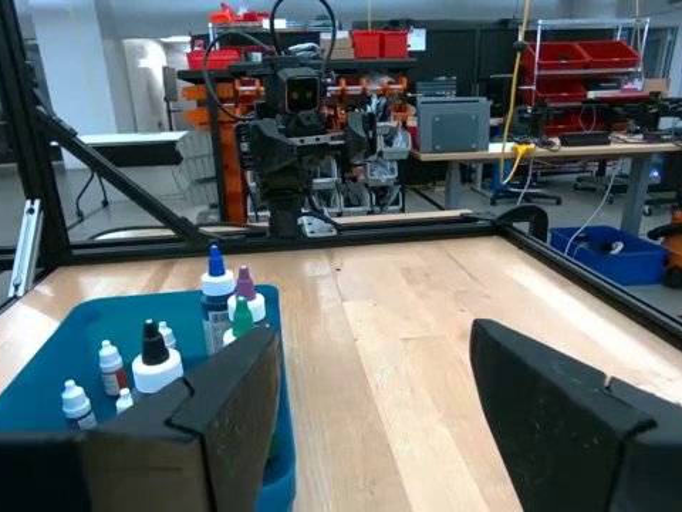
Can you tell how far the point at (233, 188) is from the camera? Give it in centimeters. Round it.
I'd say 271 centimeters.
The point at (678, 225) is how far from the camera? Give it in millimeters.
Its depth is about 2437 millimeters.
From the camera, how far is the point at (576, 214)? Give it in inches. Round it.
133 inches or so.
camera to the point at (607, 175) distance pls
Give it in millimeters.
Roughly 3883 millimeters.
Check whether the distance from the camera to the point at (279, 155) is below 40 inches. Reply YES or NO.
YES
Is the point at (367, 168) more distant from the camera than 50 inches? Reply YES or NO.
YES
